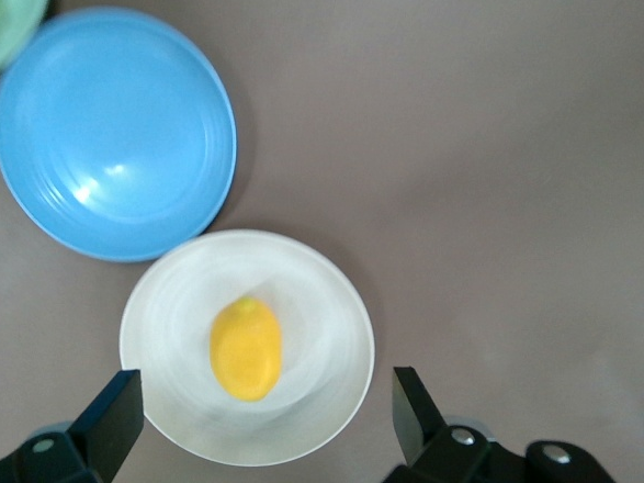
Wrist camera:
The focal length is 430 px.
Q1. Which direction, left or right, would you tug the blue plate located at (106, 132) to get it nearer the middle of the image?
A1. right

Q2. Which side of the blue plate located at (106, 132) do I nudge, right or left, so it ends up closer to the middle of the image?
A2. left

